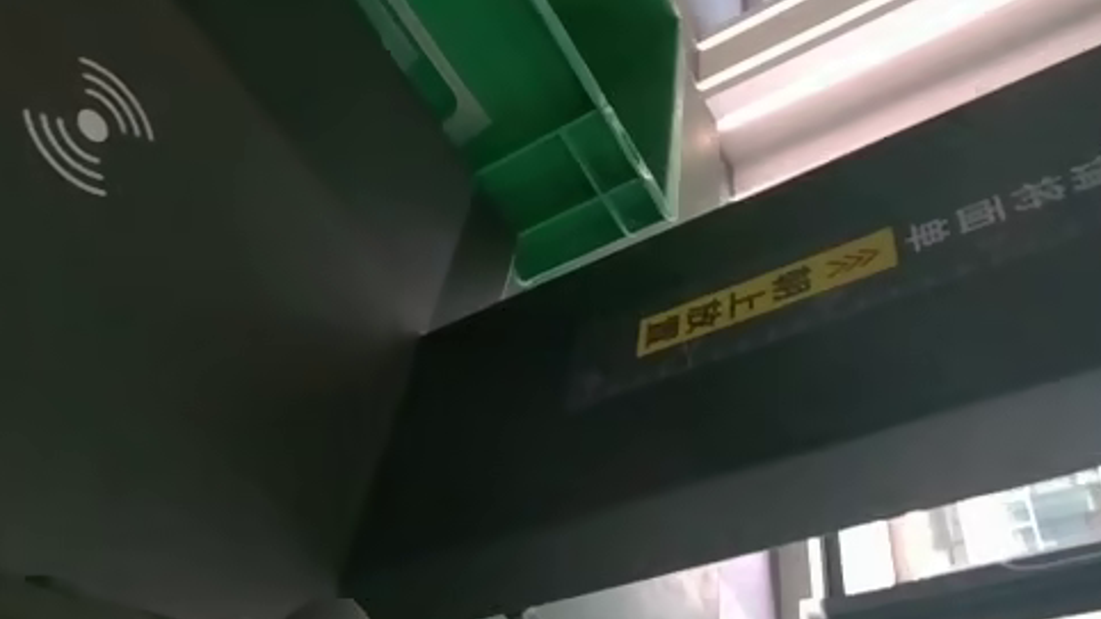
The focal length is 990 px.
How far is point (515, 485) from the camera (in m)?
0.33
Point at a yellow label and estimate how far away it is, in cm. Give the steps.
Pixel: (862, 256)
Opposite edges: (639, 339), (896, 245)
Span in pixels = sqrt((896 - 639)^2 + (339 - 245)^2) = 274 px
True span: about 8.7 cm
Distance from the camera = focal length * true span / span in pixels = 990 * 8.7 / 274 = 31.4 cm
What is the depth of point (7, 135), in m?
0.29
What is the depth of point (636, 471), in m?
0.30
